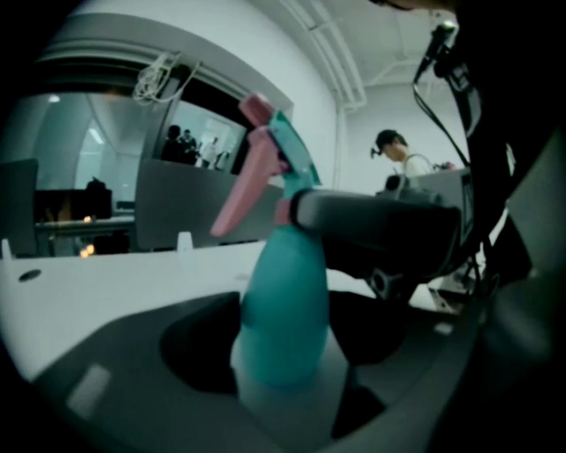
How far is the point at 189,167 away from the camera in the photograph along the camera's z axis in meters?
0.310

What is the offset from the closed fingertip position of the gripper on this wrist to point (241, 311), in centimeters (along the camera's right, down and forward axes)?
(-3.9, 0.7, -2.7)

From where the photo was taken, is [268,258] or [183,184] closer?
[268,258]

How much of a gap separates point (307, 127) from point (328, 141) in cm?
55.7

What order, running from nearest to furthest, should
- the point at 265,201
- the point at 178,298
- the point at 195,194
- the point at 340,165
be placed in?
the point at 178,298 < the point at 195,194 < the point at 265,201 < the point at 340,165

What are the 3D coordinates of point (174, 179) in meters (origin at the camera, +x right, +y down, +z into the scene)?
(-0.297, -0.130, 0.287)

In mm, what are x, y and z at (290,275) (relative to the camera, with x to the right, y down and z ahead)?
(4, 30, 80)

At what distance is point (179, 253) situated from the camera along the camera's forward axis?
31.5cm

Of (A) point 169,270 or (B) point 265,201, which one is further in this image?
(B) point 265,201

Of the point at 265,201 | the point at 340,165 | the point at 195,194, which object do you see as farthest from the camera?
the point at 340,165

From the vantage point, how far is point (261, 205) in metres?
0.526

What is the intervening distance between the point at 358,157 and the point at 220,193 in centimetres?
201.3

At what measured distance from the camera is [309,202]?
0.077 meters

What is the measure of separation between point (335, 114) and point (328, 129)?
600mm

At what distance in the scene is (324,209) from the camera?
0.233 ft

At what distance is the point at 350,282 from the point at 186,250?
446mm

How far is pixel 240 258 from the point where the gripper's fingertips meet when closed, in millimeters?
281

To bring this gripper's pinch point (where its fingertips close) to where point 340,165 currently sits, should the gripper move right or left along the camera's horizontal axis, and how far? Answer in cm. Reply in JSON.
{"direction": "right", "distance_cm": 76.1}

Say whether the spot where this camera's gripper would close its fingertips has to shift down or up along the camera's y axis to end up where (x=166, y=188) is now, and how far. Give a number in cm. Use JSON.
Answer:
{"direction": "up", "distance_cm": 15.8}

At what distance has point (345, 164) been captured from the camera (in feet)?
5.697

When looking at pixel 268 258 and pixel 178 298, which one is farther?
pixel 178 298

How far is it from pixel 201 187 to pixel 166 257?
0.218 m

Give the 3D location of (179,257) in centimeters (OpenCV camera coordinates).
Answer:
(-27.5, 8.0, 29.2)

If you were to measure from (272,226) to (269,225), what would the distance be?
2.2 centimetres

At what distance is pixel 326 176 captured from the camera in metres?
1.469

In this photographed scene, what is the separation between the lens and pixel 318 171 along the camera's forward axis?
1.272 meters

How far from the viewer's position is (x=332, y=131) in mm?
1536
